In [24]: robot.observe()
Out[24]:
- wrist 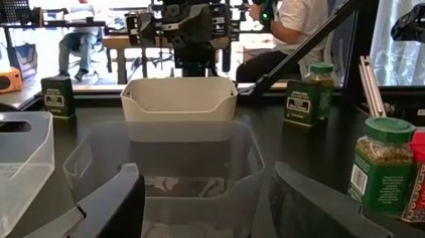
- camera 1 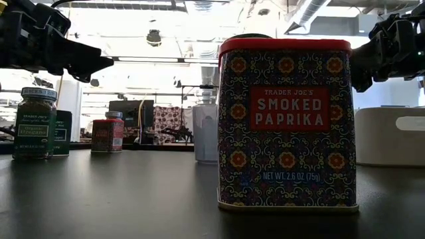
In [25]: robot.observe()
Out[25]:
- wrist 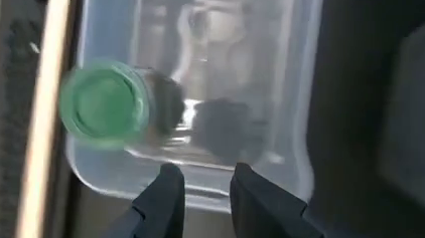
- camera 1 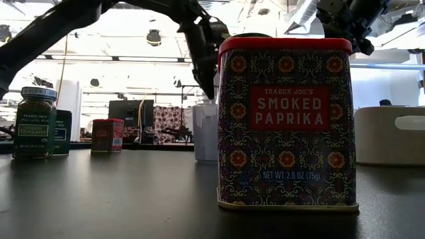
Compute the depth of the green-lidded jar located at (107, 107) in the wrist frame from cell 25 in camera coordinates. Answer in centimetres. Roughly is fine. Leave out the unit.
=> 14
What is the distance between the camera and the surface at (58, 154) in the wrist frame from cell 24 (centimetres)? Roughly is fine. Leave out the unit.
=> 58
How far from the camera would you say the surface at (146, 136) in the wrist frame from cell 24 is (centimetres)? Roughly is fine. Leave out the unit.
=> 44
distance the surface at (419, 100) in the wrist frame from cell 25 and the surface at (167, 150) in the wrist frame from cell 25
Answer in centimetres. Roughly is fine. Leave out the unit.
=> 17
